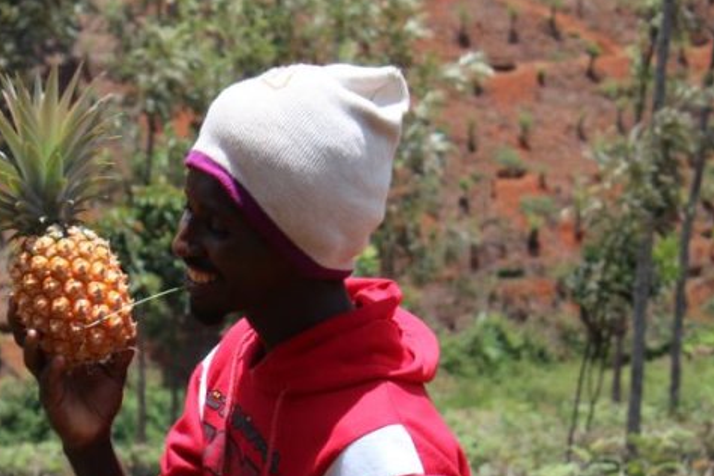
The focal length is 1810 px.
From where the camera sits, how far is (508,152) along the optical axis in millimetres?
41220

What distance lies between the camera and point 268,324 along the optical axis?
2.85 meters

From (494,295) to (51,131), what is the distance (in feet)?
116

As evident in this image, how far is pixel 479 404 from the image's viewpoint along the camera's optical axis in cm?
3137

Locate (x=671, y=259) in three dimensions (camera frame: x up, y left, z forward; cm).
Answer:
(-31, -445, 2627)

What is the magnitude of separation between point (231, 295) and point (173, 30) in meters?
17.3

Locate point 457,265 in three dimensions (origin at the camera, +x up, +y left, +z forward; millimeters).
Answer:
(-593, -2111, 38747)

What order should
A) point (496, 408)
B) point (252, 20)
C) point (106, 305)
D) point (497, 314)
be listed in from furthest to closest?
point (497, 314) > point (496, 408) > point (252, 20) > point (106, 305)

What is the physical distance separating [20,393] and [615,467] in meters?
19.1

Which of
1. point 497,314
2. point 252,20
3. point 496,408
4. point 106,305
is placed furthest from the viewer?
point 497,314

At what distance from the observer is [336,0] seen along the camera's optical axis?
20.3 meters

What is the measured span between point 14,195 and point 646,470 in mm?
9592

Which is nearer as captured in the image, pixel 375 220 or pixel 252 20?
pixel 375 220

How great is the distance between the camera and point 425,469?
8.60ft

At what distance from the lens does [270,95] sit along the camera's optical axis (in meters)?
2.72

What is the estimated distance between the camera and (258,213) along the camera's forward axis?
8.95ft

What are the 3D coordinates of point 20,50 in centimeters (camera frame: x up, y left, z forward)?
(184, 329, 1757)

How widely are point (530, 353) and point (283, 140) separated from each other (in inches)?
1307

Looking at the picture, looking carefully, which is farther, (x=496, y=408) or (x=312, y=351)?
(x=496, y=408)

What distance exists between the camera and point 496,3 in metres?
45.3

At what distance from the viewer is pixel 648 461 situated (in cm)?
1369

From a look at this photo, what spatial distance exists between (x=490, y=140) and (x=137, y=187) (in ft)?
77.6

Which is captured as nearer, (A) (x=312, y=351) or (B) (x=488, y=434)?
(A) (x=312, y=351)
